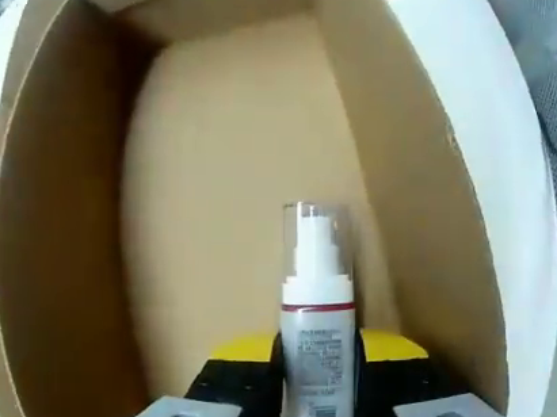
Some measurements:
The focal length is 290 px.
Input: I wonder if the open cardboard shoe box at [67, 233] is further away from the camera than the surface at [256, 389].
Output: Yes
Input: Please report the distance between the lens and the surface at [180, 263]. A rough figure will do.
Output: Approx. 147 mm
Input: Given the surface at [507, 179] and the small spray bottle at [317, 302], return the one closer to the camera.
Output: The small spray bottle at [317, 302]
